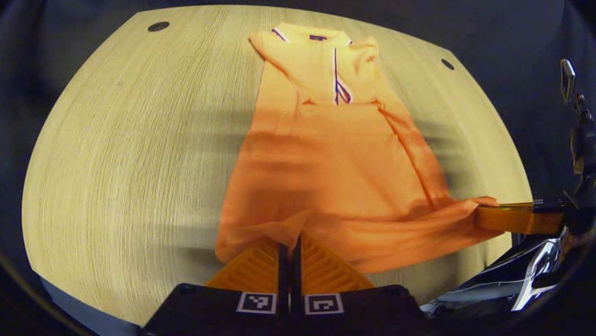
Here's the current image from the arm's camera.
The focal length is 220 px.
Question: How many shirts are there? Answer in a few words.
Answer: one shirt

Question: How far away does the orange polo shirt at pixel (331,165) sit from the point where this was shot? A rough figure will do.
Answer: That's 0.27 m.

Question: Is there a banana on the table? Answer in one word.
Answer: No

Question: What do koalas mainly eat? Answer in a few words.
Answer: eucalyptus leaves

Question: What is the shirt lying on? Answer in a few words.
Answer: a pale wooden table

